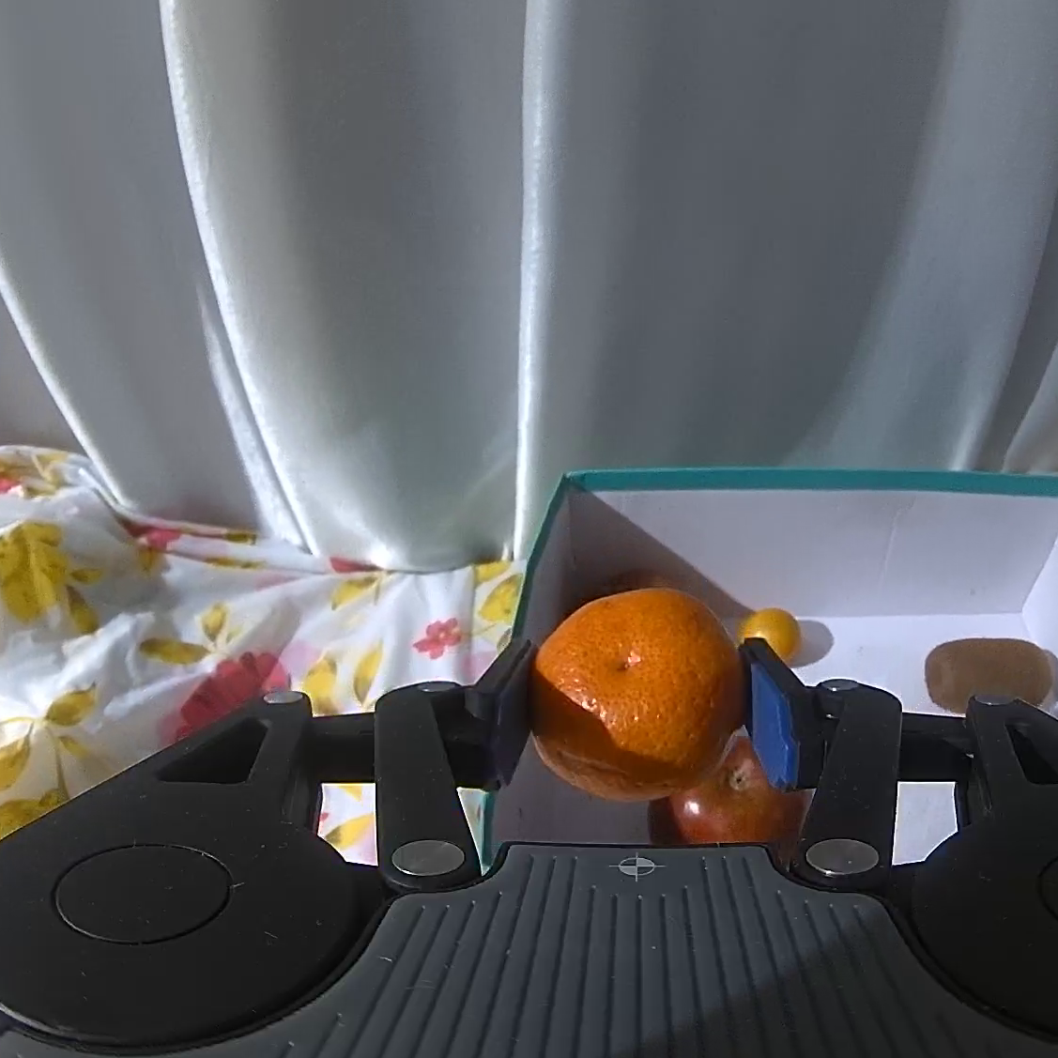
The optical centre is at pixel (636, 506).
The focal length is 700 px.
**Question:** Provide the 3D position vector of the kiwi in the camera's frame, axes x right, y down, z forward, in millimeters.
**Answer:** (193, 102, 333)

**Question:** What is the position of the mandarin in millimeters, measured from the camera along the axes x right, y down, z forward?
**Answer:** (0, 36, 120)

